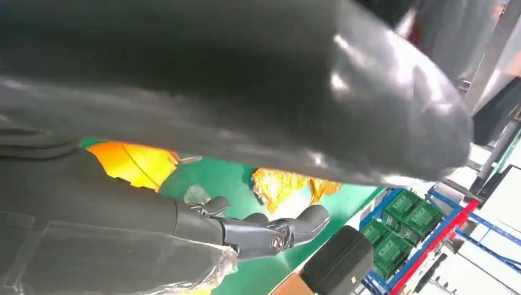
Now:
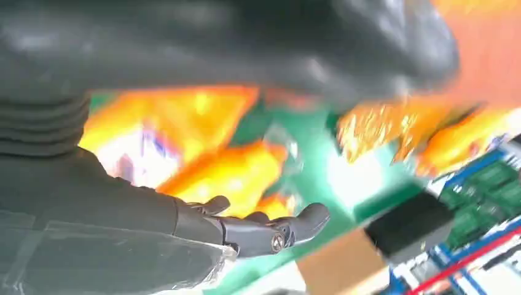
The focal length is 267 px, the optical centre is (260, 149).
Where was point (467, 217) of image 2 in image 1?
[391, 245]
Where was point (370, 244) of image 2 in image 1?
[308, 286]
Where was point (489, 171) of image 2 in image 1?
[399, 199]
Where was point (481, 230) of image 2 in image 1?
[404, 254]
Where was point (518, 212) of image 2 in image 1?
[427, 232]
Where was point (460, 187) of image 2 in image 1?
[380, 218]
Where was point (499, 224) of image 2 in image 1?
[415, 245]
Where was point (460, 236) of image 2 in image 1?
[389, 264]
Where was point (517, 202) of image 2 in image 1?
[424, 223]
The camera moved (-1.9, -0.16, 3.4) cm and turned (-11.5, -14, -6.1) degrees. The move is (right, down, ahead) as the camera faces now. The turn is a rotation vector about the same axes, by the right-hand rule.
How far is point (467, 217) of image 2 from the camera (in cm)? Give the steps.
Match in image 1: (391, 245)
Lens distortion: small
Without the rotation = (391, 245) rotated by (11.5, 14, 6.1) degrees = (463, 216)
Shift in x = 463 - 467 = -4 px, too small to triangulate
Depth by eye ≈ 224.1 cm
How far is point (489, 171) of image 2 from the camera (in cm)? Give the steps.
Match in image 1: (399, 199)
Lens distortion: small
Without the rotation = (399, 199) rotated by (11.5, 14, 6.1) degrees = (486, 169)
Shift in x = 486 - 489 = -3 px, too small to triangulate
Depth by eye ≈ 241.5 cm
